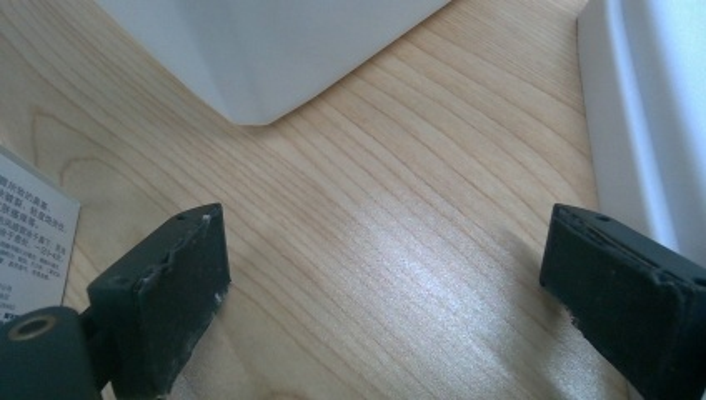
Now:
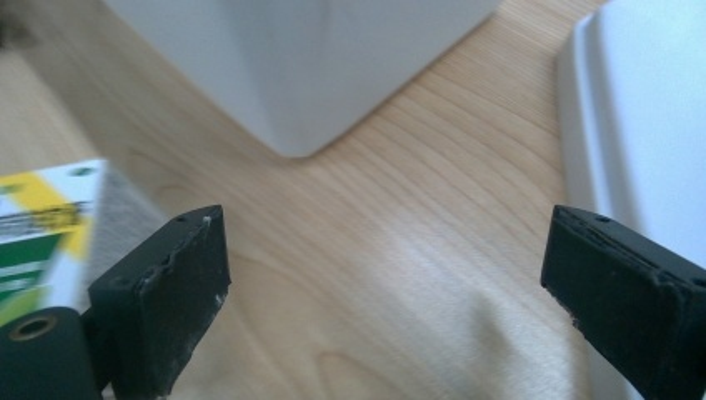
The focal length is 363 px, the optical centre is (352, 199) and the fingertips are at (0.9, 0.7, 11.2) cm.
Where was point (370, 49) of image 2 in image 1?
out of view
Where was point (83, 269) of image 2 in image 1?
out of view
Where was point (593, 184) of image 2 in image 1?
[640, 173]
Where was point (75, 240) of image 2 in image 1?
out of view
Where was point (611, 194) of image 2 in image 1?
[664, 185]
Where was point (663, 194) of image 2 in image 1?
out of view
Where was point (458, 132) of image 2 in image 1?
[459, 103]
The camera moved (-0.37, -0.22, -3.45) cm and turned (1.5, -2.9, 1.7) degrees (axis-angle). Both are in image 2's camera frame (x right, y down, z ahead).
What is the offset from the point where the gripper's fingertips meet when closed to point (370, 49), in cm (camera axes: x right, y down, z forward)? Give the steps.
Same point in image 1: out of view, so can't triangulate
Depth by eye ≈ 13.3 cm
Right of the camera = (x − centre x) × depth / focal length = (370 − 352) × 13.3 / 363 = 0.7 cm
Down from the camera = (y − centre y) × depth / focal length = (49 − 199) × 13.3 / 363 = -5.5 cm
Offset = (right, down, depth) − fingertips = (0.7, -5.5, 13.3) − (0.9, 0.7, 11.2) = (-0.2, -6.2, 2.1) cm
Would closing now pinch that exact spot? no
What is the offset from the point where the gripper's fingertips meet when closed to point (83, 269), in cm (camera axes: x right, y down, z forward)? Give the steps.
Same point in image 1: out of view, so can't triangulate
Depth by eye ≈ 9.3 cm
Right of the camera = (x − centre x) × depth / focal length = (83 − 352) × 9.3 / 363 = -6.9 cm
Down from the camera = (y − centre y) × depth / focal length = (269 − 199) × 9.3 / 363 = 1.8 cm
Offset = (right, down, depth) − fingertips = (-6.9, 1.8, 9.3) − (0.9, 0.7, 11.2) = (-7.8, 1.1, -1.9) cm
Would closing now pinch that exact spot? no
